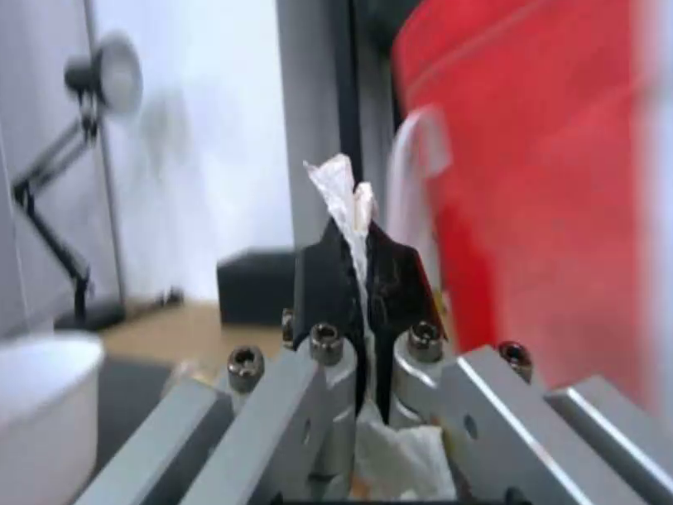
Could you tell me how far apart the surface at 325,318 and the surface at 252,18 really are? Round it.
81 cm

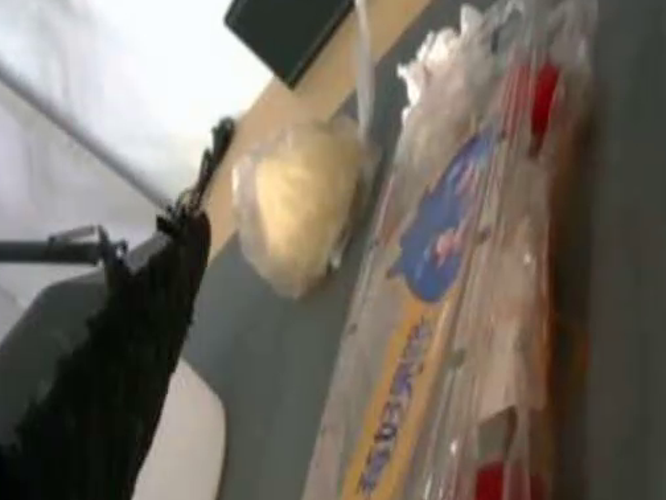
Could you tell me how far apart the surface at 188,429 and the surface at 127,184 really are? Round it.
74 cm

